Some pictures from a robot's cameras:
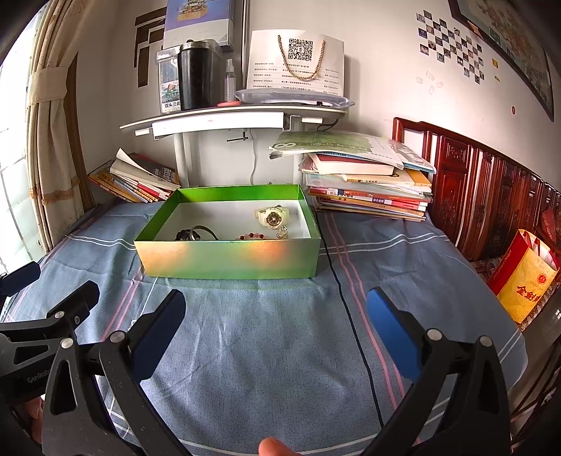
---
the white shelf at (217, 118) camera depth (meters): 0.324
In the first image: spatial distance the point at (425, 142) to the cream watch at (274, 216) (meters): 0.634
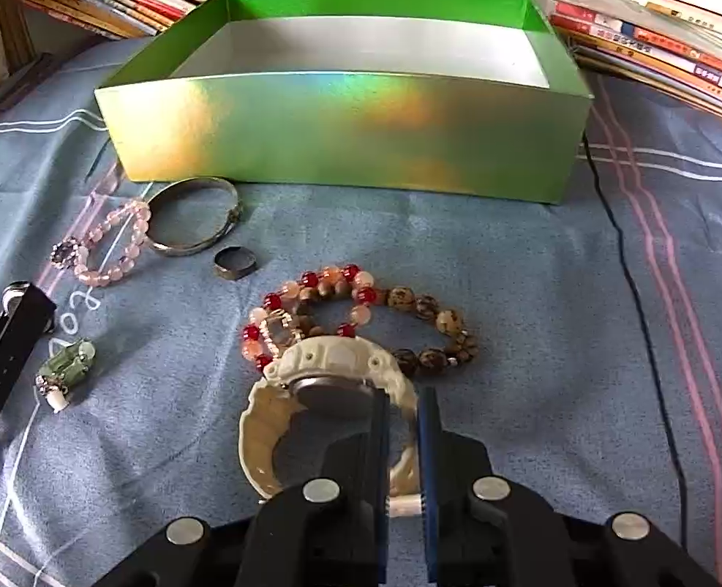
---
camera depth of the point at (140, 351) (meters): 0.192
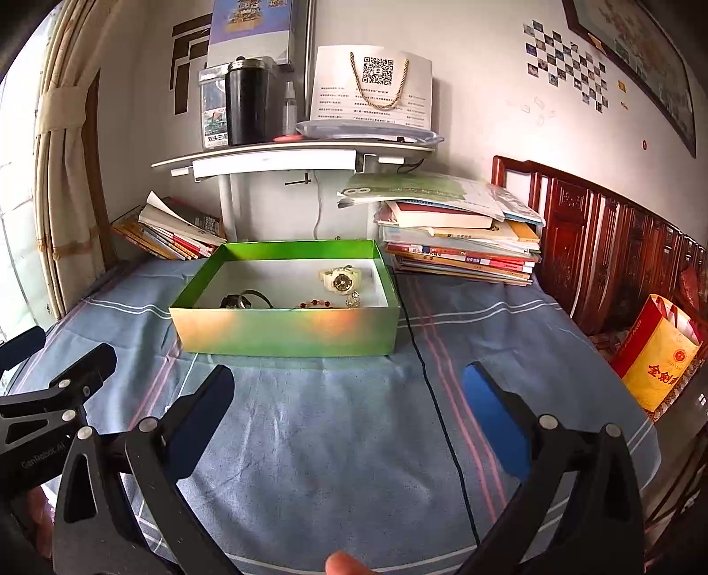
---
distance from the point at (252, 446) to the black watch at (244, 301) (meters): 0.214
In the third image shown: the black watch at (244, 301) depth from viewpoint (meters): 0.372
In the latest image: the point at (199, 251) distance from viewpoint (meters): 0.544
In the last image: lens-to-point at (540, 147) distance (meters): 0.566
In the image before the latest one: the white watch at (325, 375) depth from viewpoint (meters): 0.143
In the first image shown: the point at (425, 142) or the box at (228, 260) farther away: point at (425, 142)
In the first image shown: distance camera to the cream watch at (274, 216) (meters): 0.428
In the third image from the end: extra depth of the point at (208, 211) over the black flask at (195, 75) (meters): 0.131
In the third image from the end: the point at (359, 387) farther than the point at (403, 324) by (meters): 0.101
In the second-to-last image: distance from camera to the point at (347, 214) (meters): 0.241
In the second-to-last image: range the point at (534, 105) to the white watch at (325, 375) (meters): 0.158
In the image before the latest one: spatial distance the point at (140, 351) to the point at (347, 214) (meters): 0.129
